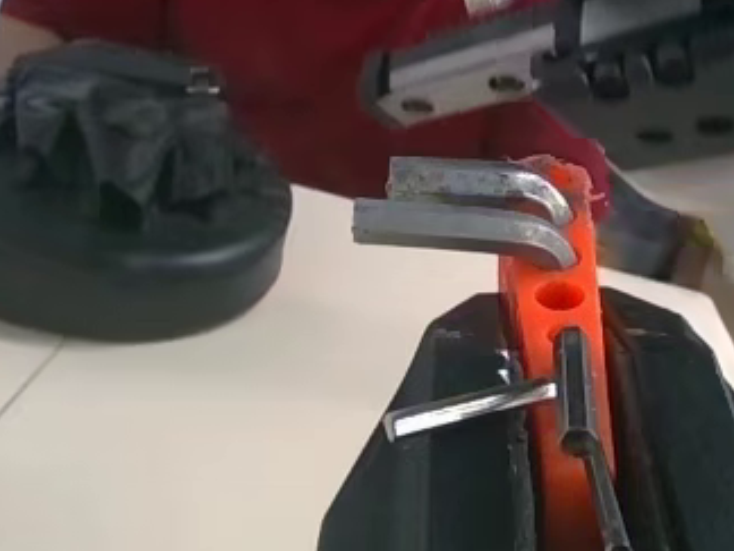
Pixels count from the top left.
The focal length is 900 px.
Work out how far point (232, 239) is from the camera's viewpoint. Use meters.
0.447
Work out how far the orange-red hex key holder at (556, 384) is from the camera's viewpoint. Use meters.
0.071
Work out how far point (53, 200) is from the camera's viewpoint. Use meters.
0.422
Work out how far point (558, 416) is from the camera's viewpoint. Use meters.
0.069
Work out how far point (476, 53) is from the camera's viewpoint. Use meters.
0.129
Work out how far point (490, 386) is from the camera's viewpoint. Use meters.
0.072
